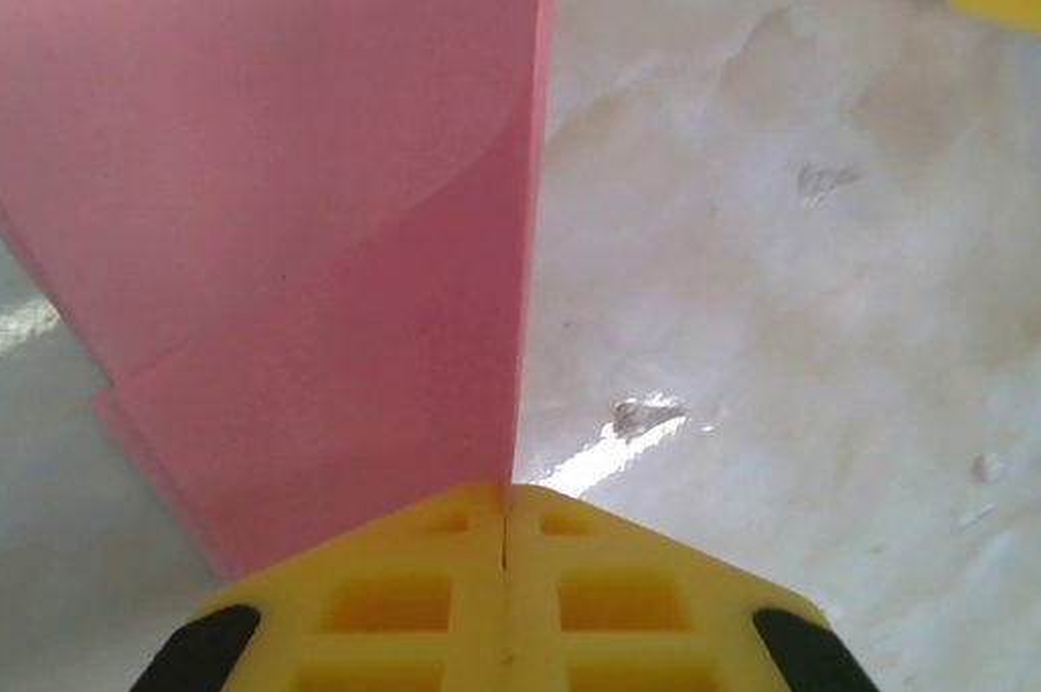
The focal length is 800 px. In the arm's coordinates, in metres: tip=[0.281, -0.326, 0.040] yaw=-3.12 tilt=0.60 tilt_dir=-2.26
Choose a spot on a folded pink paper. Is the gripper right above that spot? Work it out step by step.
Folded pink paper: at (268, 104)
Spot straight below the gripper: (433, 462)
Error right in the image ≈ -0.024 m
Error up in the image ≈ 0.051 m
Image right, in the arm's axes = (cos(yaw), sin(yaw)) = (cos(-3.12), sin(-3.12)) = (-1.000, -0.022)
Image up, in the arm's axes = (-sin(yaw), cos(yaw)) = (0.022, -1.000)
Move = error right * image right + error up * image up = -0.024 * (-1.000, -0.022) + 0.051 * (0.022, -1.000) = (0.025, -0.050) m
Target = tip + move = (0.281, -0.326) + (0.025, -0.050) = (0.306, -0.376) m
Distance to move = sqrt(0.025^2 + (-0.050)^2) = 0.056 m
Lined up (within 0.02 m)? 0.056 >= 0.02, so no
